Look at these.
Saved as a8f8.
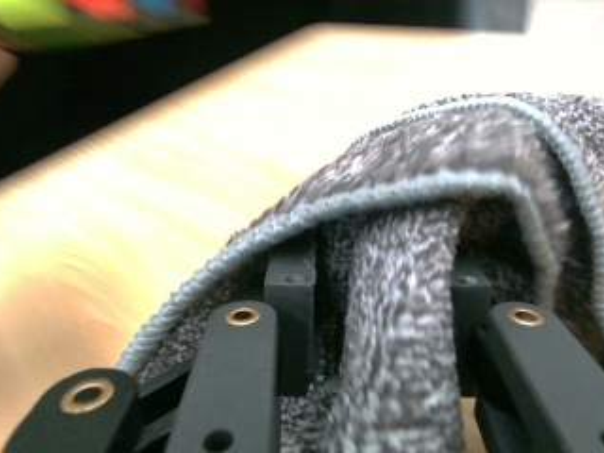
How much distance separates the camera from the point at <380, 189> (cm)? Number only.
7.8
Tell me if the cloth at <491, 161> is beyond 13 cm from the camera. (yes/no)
No.
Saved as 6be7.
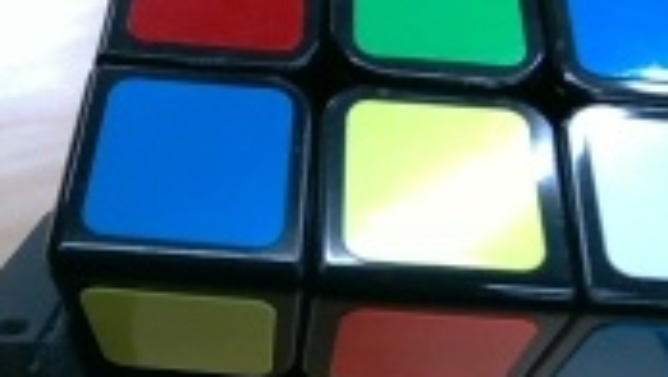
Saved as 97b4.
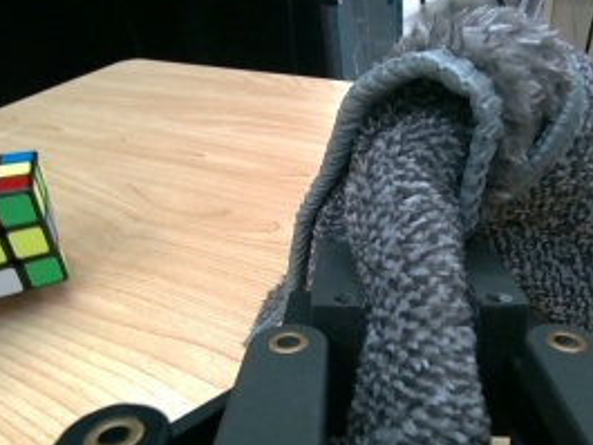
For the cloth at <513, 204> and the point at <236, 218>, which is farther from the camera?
point at <236, 218>
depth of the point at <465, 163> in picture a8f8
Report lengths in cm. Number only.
7.6
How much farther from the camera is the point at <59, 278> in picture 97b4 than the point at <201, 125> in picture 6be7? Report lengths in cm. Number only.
20.2
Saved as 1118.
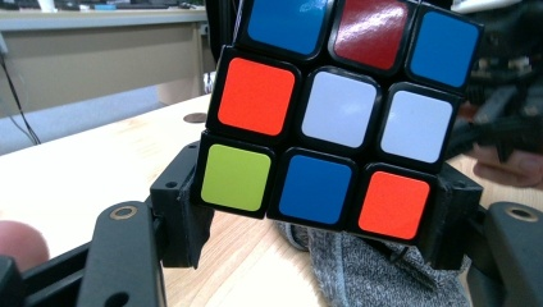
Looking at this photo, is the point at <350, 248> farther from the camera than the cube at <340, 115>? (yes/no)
Yes.
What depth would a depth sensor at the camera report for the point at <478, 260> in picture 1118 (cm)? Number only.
6.9
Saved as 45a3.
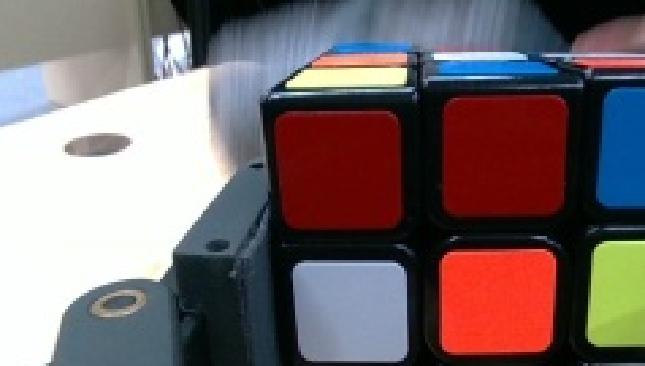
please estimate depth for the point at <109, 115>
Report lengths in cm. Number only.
55.5
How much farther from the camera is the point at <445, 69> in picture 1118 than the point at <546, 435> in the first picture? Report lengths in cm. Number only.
2.5
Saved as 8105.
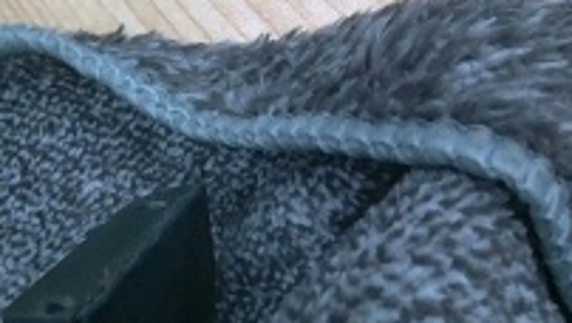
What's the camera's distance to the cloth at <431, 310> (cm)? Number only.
6.2
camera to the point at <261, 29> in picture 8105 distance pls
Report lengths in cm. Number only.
13.9
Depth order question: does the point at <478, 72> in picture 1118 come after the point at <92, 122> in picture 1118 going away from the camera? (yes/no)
No.
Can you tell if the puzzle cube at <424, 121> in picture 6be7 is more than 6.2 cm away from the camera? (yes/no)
Yes.
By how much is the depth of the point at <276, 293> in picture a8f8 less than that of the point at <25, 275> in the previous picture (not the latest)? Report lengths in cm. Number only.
27.2
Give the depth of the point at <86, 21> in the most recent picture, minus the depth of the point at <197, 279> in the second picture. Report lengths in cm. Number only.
7.8
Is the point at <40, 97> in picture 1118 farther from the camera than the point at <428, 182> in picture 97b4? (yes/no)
Yes.
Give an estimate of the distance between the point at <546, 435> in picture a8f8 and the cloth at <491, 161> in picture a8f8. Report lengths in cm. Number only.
4.7
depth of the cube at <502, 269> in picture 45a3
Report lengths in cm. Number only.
8.2
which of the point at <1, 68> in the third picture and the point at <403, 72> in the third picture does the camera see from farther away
point at <1, 68> in the third picture
